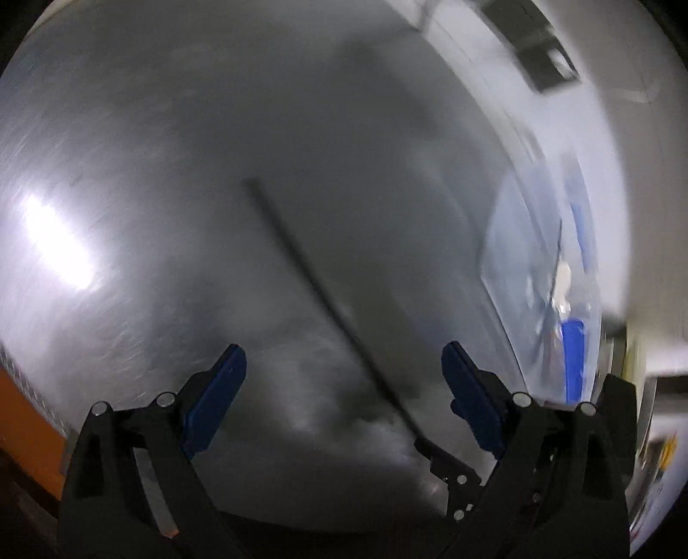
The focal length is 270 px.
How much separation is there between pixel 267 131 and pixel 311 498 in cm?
25.5

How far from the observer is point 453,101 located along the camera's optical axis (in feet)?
1.007

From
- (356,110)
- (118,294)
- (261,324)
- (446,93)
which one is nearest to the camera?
(118,294)

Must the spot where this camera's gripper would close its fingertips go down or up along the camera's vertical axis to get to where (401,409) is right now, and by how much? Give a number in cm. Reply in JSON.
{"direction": "down", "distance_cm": 7.0}

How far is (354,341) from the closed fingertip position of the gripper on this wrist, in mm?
43

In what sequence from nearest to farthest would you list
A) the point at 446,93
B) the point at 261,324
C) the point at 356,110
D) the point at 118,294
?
the point at 118,294
the point at 261,324
the point at 356,110
the point at 446,93

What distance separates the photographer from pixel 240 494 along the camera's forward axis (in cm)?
11.5

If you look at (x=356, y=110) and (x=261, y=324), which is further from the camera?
(x=356, y=110)

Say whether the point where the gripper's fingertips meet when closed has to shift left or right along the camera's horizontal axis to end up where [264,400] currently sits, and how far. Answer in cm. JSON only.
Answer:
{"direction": "left", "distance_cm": 4.5}

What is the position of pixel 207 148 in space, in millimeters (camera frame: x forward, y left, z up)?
(126, 79, 77)

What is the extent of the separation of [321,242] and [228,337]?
80 millimetres

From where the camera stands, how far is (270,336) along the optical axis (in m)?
0.141

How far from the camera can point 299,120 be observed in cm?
16.1

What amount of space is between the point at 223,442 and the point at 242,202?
0.451 ft

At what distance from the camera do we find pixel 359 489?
6.45 inches

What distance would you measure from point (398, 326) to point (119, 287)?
186mm

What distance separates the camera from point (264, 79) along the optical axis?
147 millimetres

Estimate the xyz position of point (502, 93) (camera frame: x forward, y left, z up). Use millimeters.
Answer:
(323, -290, 343)

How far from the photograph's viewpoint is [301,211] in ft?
0.519

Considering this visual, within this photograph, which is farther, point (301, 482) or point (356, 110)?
point (356, 110)

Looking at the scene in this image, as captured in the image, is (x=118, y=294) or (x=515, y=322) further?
(x=515, y=322)

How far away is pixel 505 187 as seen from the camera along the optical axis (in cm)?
36.3

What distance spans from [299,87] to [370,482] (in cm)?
32.1

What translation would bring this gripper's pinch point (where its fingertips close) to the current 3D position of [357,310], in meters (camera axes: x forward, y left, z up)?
(0.046, -0.010, 0.015)

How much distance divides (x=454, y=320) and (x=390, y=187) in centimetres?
14.0

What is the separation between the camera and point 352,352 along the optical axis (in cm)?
17.1

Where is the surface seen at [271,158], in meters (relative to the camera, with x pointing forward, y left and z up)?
(0.149, 0.045, 0.076)
